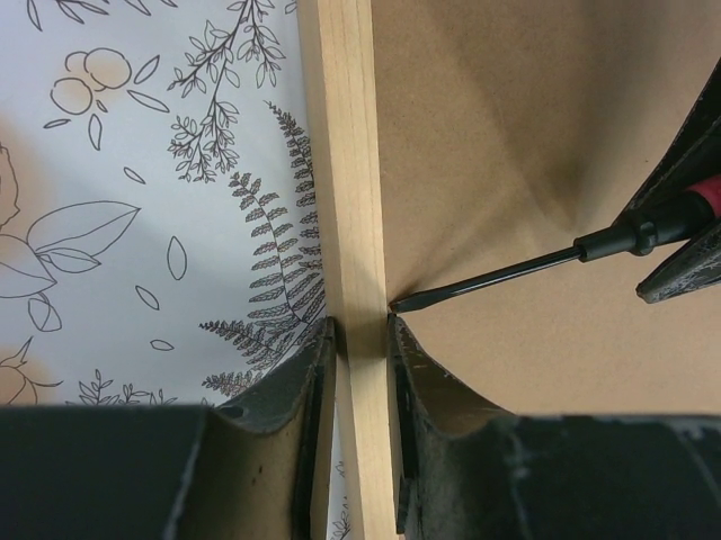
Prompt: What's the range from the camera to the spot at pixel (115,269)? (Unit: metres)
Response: Depth: 0.117 m.

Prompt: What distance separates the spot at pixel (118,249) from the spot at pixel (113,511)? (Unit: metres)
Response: They're about 0.102 m apart.

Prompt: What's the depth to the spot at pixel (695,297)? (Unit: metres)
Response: 0.253 m.

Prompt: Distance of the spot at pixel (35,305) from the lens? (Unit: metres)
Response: Its depth is about 0.110 m.

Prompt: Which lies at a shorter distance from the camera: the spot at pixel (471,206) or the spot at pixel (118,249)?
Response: The spot at pixel (118,249) is in front.

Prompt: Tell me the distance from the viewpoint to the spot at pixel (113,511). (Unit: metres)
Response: It's about 0.029 m away.

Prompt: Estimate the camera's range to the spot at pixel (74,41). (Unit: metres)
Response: Depth: 0.100 m.

